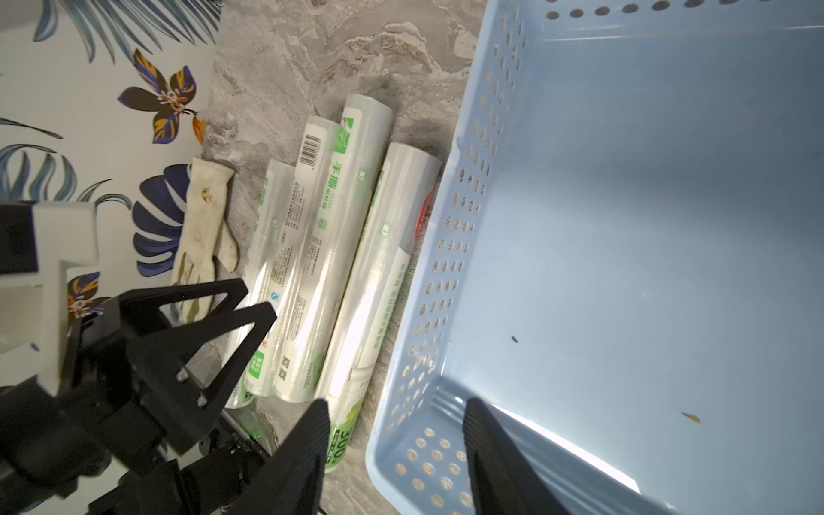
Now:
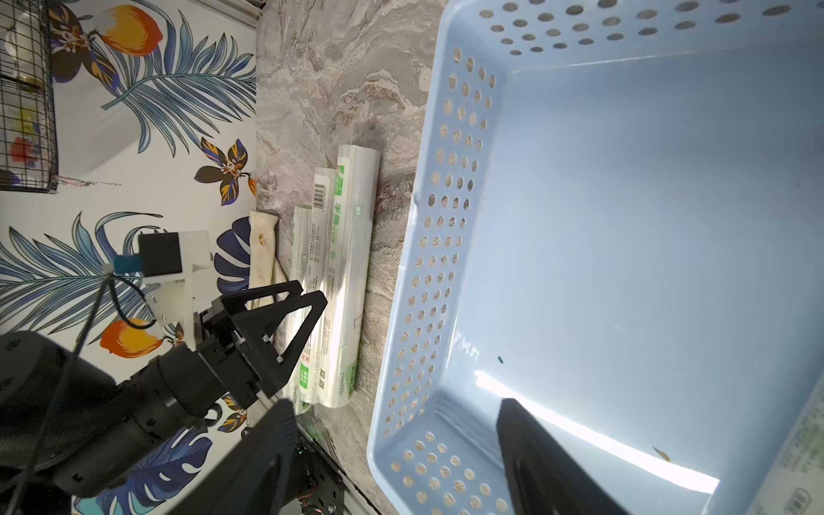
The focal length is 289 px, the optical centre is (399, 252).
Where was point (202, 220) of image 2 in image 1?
[121, 157]
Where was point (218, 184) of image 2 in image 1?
[151, 115]
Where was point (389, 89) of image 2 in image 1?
[413, 46]
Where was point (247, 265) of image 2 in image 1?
[179, 224]
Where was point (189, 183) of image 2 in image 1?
[110, 103]
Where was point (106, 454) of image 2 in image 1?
moved
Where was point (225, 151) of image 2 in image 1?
[167, 76]
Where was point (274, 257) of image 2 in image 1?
[222, 218]
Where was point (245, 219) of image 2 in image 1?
[183, 167]
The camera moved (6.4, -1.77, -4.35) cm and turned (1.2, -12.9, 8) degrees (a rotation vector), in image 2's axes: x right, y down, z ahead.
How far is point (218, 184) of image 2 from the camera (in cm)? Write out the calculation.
Match in image 1: (151, 115)
Lens distortion: small, but non-square pixels can throw off triangulation
Depth ~ 64.7 cm
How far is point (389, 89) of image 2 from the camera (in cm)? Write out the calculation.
Match in image 1: (413, 46)
Lens distortion: small, but non-square pixels can throw off triangulation
Depth ~ 32.8 cm
